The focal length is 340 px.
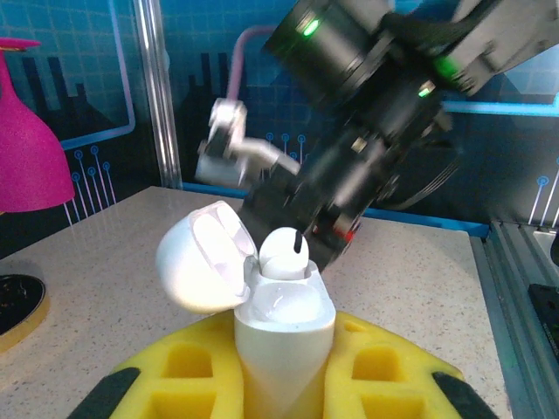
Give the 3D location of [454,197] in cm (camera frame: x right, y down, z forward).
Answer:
(33.7, -2.2, 65.1)

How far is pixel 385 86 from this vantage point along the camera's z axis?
8.71 inches

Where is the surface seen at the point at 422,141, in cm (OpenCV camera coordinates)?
(9.8, -4.6, 23.2)

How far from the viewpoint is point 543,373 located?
33.9cm

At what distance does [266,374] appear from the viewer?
63mm

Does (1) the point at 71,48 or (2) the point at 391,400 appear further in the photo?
(1) the point at 71,48

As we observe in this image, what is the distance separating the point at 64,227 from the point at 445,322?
25.79 inches

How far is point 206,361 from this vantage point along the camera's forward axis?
0.068m

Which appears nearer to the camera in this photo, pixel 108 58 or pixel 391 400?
pixel 391 400

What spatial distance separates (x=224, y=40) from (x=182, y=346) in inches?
29.32

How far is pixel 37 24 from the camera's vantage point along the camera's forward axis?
548 millimetres

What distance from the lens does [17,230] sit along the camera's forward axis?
1.836 ft

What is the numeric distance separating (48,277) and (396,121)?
52.0 centimetres

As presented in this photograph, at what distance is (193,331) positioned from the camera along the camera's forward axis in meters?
0.074

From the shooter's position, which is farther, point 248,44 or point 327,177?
point 248,44

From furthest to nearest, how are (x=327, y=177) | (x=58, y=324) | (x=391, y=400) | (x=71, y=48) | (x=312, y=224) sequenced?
(x=71, y=48)
(x=58, y=324)
(x=327, y=177)
(x=312, y=224)
(x=391, y=400)

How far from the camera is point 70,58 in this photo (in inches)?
23.84

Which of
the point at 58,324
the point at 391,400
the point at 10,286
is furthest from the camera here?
the point at 10,286

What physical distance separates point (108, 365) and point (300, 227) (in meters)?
0.288

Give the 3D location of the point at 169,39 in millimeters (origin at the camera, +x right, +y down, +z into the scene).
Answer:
(-242, -375, 746)

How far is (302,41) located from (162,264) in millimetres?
177

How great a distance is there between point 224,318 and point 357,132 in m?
0.172

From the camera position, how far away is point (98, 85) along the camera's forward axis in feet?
2.175
